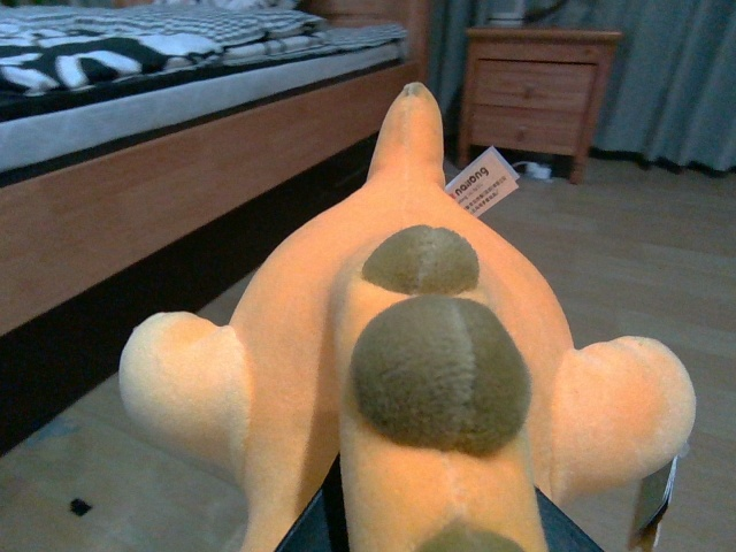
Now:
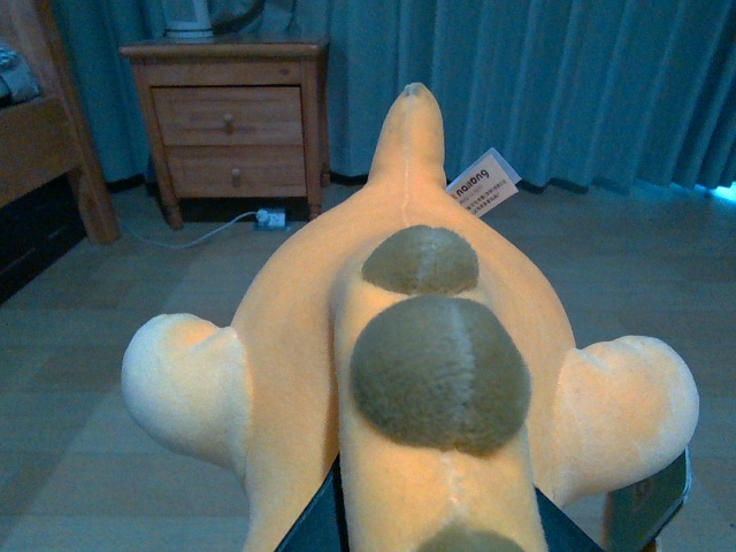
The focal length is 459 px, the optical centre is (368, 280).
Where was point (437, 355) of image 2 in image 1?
moved
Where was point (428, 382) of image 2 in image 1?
moved
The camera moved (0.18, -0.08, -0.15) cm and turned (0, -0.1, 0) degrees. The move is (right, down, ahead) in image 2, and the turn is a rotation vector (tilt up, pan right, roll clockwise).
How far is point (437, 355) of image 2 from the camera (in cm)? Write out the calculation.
In image 1: it moved, so can't triangulate
Depth by eye ≈ 6.3 cm
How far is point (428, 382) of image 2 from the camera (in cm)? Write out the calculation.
In image 1: it moved, so can't triangulate
Depth by eye ≈ 6.2 cm
